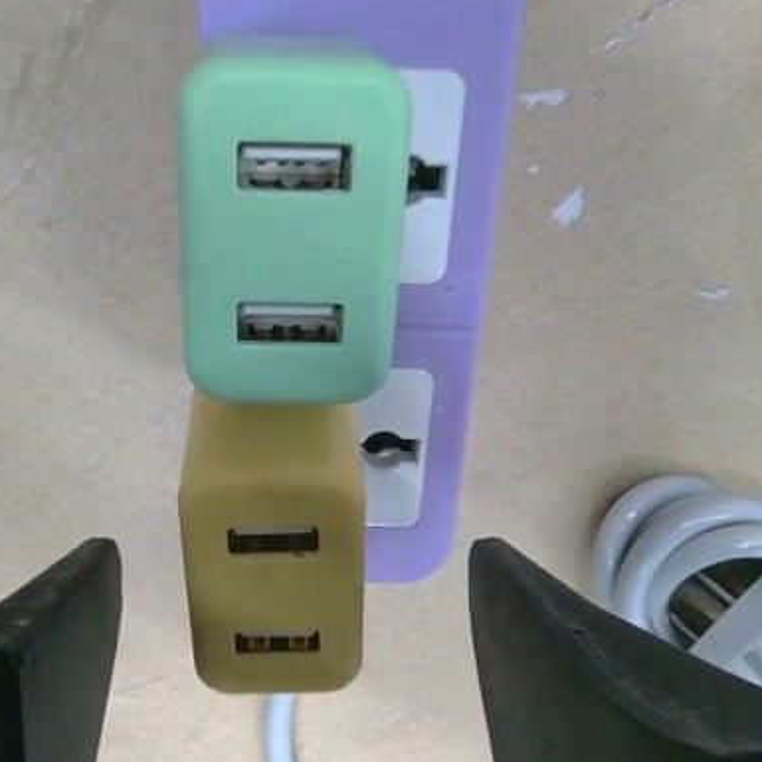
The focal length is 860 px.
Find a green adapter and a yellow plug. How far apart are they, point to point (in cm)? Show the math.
Green adapter: pixel (297, 111), depth ≈ 9.1 cm
Yellow plug: pixel (274, 472), depth ≈ 11.1 cm
Offset in the image plane ≈ 3.8 cm
Depth offset = 11.1 − 9.1 = 2.0 cm
Distance = √(offset in the image plane² + depth offset²) = √(3.8² + 2.0²) = 4.3 cm
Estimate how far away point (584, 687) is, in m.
0.088
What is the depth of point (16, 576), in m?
0.214
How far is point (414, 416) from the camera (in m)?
0.158
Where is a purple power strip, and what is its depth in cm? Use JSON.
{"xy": [432, 22], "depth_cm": 12.7}
